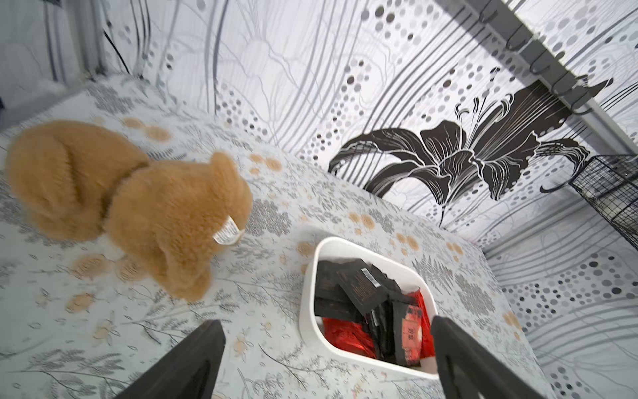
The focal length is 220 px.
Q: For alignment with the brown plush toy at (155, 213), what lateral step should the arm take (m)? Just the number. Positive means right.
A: -0.167
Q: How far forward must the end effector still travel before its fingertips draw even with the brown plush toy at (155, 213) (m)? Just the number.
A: 0.131
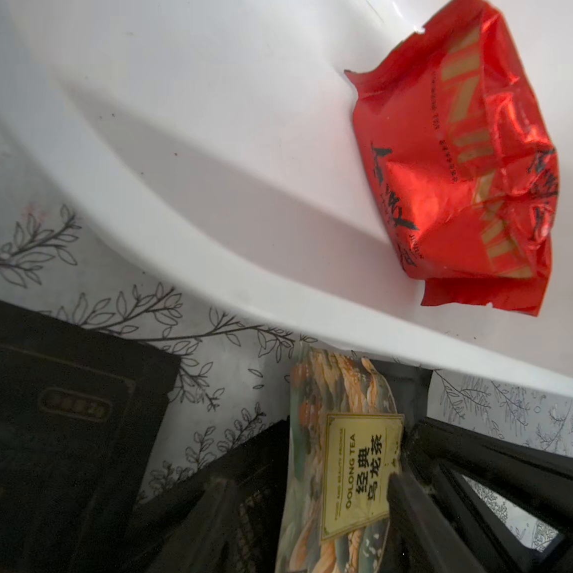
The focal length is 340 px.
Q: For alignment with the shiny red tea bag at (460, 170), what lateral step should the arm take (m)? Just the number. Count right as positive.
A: 0.050
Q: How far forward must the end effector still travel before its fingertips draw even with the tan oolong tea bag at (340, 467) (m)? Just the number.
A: 0.017
